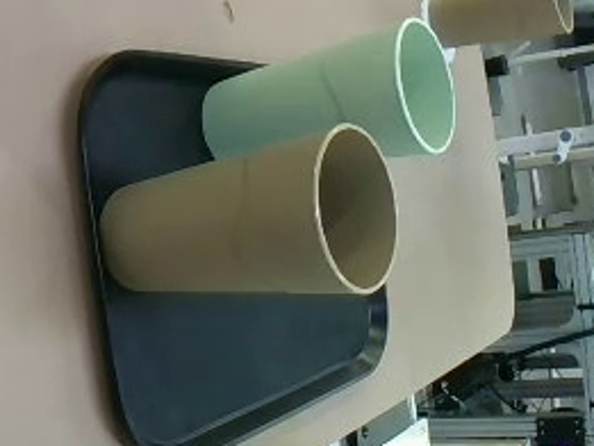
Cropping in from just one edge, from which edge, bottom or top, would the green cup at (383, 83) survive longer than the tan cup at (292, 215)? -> bottom
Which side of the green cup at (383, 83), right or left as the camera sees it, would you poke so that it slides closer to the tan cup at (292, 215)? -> right
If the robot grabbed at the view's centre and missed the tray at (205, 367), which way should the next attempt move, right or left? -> left
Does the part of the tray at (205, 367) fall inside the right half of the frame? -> no
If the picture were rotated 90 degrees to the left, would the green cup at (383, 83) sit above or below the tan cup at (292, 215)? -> above
